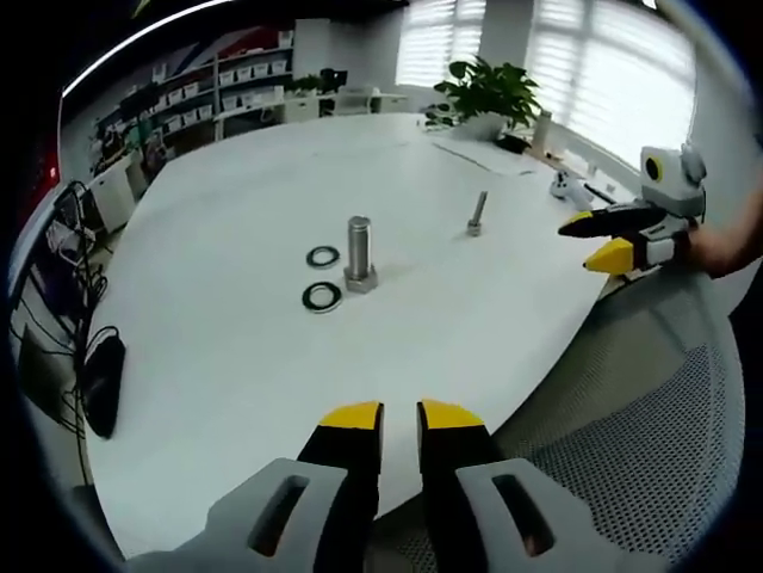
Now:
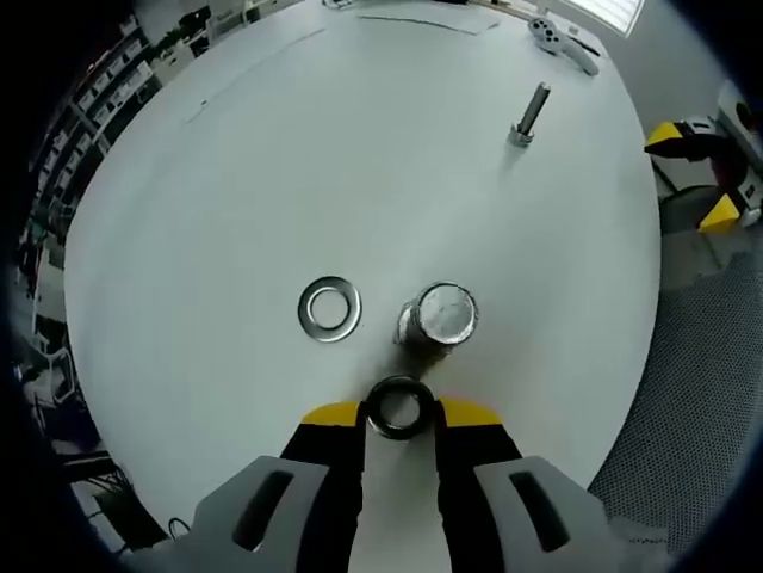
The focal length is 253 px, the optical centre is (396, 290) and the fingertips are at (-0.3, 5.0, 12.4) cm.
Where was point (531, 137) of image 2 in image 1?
[479, 229]
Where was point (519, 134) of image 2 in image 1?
[471, 226]
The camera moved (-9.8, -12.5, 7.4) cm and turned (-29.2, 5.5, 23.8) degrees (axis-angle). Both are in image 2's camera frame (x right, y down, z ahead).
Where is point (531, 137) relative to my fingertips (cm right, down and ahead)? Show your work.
In image 1: (479, 229)
Lens distortion: too large to triangulate
Estimated depth ≈ 15.4 cm
Right of the camera ≈ 10.8 cm
Down from the camera ≈ -12.2 cm
From the fingertips = (right, down, depth) - fingertips = (10.8, -12.2, 15.4) - (-0.3, 5.0, 12.4) = (11.1, -17.2, 3.0) cm
If I closed now, would that point be between the fingertips? no
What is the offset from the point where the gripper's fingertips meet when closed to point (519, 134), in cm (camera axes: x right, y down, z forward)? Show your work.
In image 1: (471, 226)
Lens distortion: too large to triangulate
Estimated depth ≈ 15.3 cm
Right of the camera ≈ 9.6 cm
Down from the camera ≈ -12.2 cm
From the fingertips = (right, down, depth) - fingertips = (9.6, -12.2, 15.3) - (-0.3, 5.0, 12.4) = (9.9, -17.2, 2.9) cm
If I closed now, would that point be between the fingertips? no
